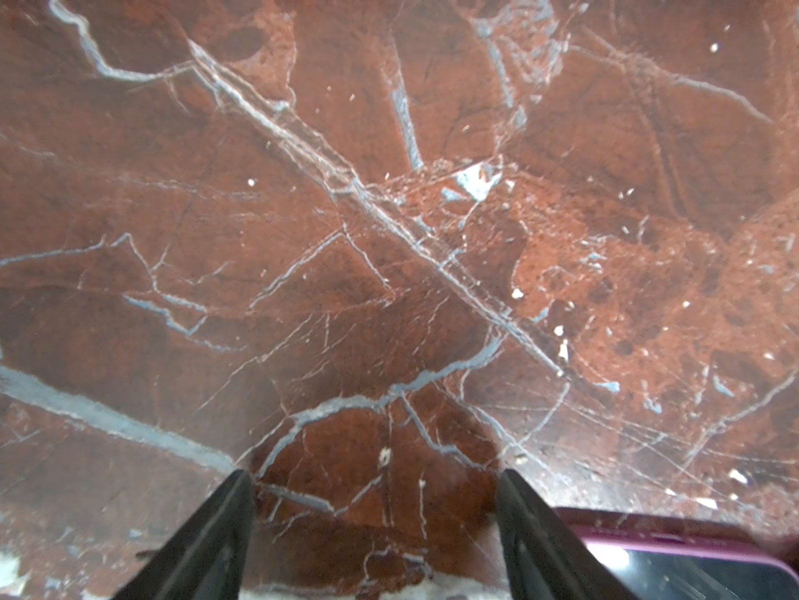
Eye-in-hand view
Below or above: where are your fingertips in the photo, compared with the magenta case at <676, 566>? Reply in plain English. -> In the photo, the fingertips are above the magenta case at <676, 566>.
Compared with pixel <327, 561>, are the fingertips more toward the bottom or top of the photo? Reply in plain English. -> The fingertips are nearer the top of the photo than pixel <327, 561>.
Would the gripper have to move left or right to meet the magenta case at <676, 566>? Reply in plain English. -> For alignment with the magenta case at <676, 566>, the direction of travel is right.
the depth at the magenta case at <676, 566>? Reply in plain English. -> From where the picture was taken, the magenta case at <676, 566> is about 9.1 cm away.
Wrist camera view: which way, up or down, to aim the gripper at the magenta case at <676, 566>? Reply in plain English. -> To line up on the magenta case at <676, 566>, the camera view shows the gripper should go down.
